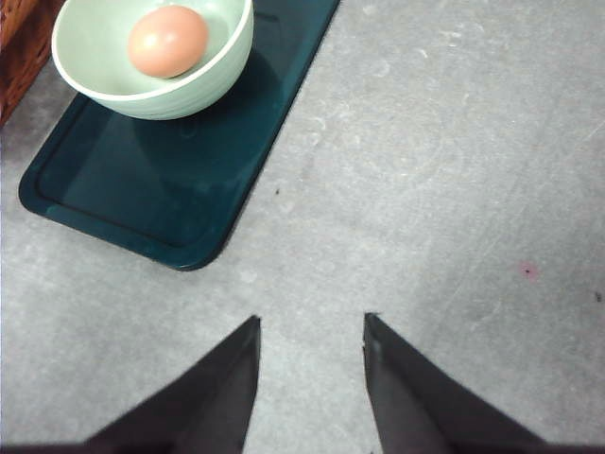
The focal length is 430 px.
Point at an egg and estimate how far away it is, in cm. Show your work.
Location: (168, 41)
Endpoints: (129, 42), (206, 42)
Size in pixels = 206 − 129 = 77 px
Real size ≈ 5.4 cm
Depth = focal length × real size / size in pixels = 430 × 5.4 / 77 = 30.2 cm
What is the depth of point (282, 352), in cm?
24.8
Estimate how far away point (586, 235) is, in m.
0.246
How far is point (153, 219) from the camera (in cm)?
28.5
